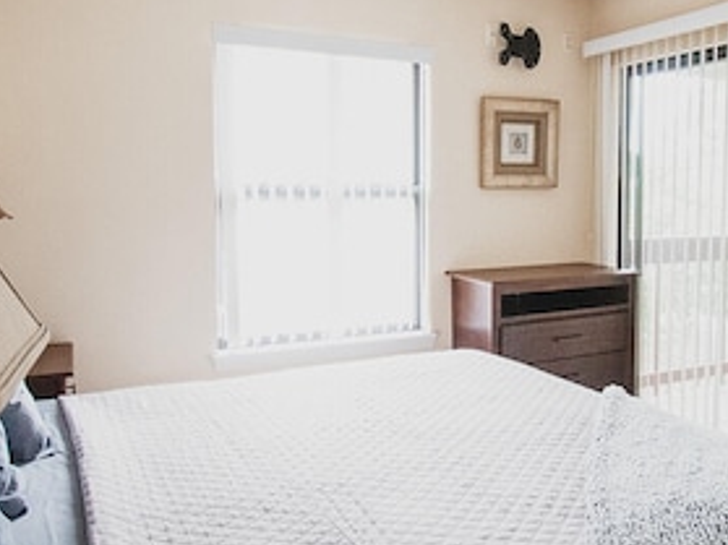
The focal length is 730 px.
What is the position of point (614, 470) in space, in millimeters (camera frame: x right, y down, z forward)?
(594, 466, 1659)

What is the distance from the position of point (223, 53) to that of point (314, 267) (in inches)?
43.1

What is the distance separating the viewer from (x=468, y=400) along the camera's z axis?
7.58 ft

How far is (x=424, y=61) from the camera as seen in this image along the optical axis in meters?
3.77

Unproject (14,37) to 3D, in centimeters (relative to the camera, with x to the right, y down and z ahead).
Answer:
(-137, -95, 315)

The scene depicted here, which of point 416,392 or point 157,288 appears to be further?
point 157,288

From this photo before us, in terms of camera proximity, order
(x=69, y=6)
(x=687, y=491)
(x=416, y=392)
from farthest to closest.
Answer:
1. (x=69, y=6)
2. (x=416, y=392)
3. (x=687, y=491)

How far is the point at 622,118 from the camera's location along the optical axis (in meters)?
3.94

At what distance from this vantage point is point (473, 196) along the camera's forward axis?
3.96 meters

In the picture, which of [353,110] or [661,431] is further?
[353,110]

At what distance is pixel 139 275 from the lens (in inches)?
134

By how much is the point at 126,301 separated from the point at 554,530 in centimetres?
242

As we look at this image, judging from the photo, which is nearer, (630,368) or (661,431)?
(661,431)

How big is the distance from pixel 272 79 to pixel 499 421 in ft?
7.03

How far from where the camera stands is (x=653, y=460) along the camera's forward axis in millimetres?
1697

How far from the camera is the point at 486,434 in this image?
2.00 metres

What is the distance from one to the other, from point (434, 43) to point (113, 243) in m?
1.85

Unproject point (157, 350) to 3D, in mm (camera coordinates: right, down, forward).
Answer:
(-883, 340, 3446)

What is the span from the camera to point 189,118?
3.40m

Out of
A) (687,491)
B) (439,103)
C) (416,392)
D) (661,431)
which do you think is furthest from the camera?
(439,103)

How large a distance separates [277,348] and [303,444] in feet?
5.40

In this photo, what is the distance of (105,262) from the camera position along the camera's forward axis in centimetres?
334

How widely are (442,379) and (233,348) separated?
1.36m
